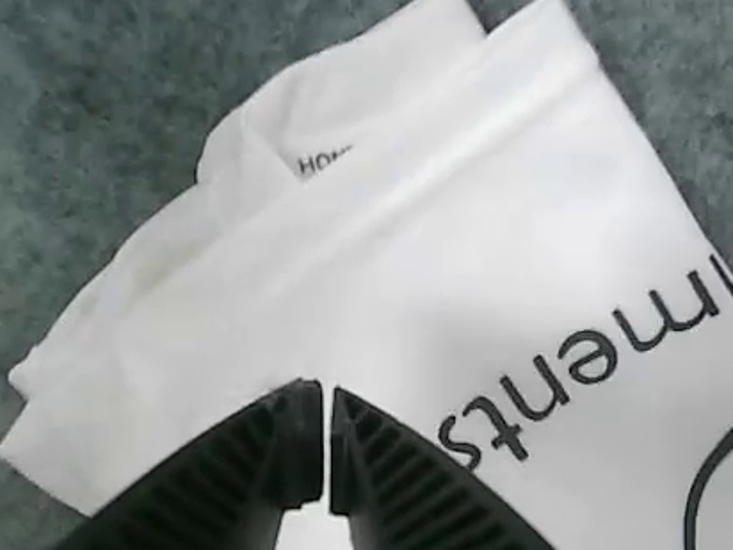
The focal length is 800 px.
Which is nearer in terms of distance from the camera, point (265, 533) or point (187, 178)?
point (265, 533)

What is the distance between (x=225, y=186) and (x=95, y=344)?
0.045 meters

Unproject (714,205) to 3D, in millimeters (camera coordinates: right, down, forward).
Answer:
(84, -17, 193)

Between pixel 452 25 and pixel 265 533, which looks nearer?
pixel 265 533

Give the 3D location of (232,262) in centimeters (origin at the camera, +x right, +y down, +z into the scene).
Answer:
(-2.9, -0.3, 17.1)

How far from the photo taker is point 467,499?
104mm

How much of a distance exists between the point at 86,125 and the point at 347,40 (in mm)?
62

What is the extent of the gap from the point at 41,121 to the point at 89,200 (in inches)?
0.78

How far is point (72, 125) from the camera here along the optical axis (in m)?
0.181

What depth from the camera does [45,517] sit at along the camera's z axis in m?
0.196

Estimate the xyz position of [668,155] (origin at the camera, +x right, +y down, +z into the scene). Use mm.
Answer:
(72, -28, 190)

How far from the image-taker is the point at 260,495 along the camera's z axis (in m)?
0.106

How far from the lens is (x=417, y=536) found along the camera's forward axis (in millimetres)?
98

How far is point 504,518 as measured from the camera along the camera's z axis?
10.0cm

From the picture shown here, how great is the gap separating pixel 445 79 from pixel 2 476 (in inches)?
5.50

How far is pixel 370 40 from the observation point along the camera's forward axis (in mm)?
180

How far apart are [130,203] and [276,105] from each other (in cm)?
4.0

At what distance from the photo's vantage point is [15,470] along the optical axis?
194 millimetres

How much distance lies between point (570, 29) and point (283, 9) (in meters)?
0.064

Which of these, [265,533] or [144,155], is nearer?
[265,533]

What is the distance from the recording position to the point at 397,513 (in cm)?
10.2
